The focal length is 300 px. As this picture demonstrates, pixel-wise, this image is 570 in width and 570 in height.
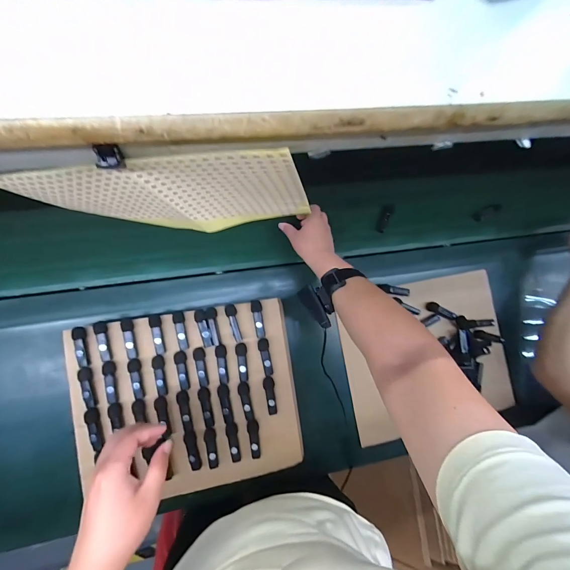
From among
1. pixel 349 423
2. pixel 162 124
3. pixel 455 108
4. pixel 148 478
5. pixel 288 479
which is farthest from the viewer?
pixel 288 479

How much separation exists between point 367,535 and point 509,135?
1.709 feet

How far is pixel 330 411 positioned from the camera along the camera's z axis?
0.628m

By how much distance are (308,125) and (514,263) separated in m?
0.796

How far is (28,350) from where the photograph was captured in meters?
0.523

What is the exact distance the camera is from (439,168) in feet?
2.667

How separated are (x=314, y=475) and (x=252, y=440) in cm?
25.5

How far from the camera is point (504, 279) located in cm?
70.8

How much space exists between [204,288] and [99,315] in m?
0.206

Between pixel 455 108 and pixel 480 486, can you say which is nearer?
pixel 455 108

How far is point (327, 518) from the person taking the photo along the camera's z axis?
0.410m

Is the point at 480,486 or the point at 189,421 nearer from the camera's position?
the point at 480,486

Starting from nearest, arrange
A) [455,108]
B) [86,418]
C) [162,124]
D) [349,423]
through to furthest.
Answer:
[162,124]
[455,108]
[86,418]
[349,423]

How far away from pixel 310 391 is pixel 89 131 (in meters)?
0.634

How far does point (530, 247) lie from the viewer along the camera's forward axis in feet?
2.316

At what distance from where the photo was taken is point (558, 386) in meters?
0.540

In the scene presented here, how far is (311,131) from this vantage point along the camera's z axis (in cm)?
15.4

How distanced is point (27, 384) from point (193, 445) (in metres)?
0.313

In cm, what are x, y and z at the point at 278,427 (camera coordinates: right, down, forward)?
(-1.1, 24.9, 52.1)

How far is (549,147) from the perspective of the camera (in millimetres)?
756

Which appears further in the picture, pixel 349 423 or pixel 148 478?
pixel 349 423

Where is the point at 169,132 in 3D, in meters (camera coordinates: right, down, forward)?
(-0.055, -0.072, 0.141)

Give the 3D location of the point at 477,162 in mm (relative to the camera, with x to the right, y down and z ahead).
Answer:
(488, -311, 757)
